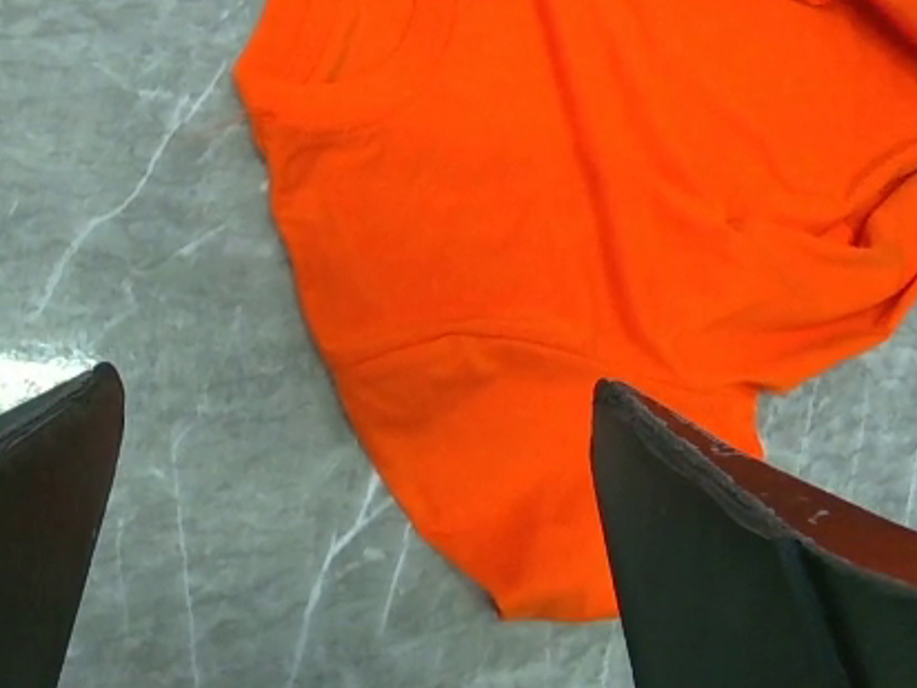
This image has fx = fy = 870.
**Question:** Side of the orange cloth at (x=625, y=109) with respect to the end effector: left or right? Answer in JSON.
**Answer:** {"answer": "right"}

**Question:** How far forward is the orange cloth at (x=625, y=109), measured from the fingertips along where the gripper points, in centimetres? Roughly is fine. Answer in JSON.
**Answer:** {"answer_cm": 27}

